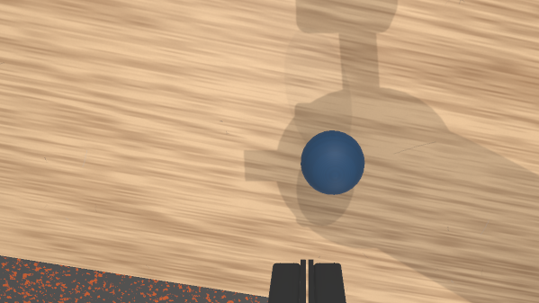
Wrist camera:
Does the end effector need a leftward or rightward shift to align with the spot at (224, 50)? left
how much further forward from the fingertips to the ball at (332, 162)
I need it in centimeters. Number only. 7.1
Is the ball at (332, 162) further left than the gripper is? No.
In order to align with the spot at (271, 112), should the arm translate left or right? left
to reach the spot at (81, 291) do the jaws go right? No.
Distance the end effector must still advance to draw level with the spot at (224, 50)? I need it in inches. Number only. 4.0
